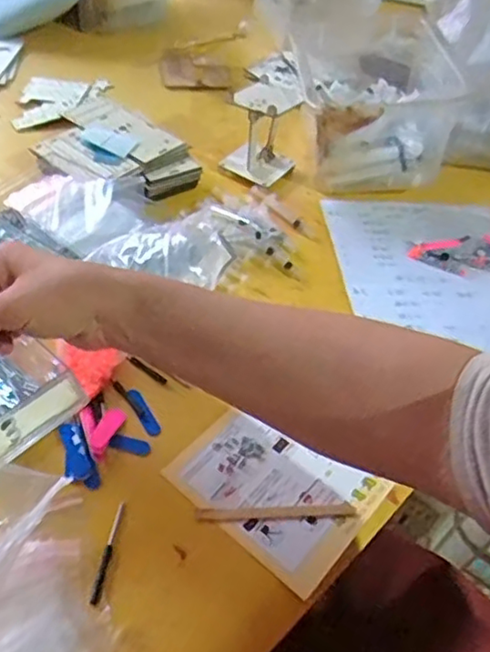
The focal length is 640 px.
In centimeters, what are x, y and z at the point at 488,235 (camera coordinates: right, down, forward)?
(27.8, -10.5, 77.9)

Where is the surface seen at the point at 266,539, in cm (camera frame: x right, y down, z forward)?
(1.4, 15.7, 47.7)

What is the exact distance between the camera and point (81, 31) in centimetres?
103.0

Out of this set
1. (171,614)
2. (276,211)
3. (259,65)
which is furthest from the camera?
(259,65)

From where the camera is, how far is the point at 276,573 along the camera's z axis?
46.4 centimetres

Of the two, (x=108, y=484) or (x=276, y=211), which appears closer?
(x=108, y=484)

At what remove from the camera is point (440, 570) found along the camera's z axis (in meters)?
0.633

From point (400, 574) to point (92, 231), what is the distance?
1.442ft

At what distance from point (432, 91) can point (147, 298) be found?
1.969ft

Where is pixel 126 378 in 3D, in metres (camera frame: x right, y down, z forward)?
(-0.105, 0.046, 0.550)

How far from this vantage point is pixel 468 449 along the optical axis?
34.7cm

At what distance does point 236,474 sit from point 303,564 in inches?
3.25

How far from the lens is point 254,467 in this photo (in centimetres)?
51.8

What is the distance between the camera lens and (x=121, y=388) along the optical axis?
545 millimetres

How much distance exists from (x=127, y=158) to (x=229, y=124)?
0.217 metres

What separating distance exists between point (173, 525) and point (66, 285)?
0.200m

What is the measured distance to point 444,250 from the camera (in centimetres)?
74.2

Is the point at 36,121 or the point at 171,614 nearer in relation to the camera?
the point at 171,614

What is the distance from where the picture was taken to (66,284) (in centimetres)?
39.3

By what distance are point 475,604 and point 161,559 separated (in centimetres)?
31.1

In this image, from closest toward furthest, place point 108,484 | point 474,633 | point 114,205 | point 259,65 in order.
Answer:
point 108,484 → point 474,633 → point 114,205 → point 259,65

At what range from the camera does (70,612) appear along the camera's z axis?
1.353ft
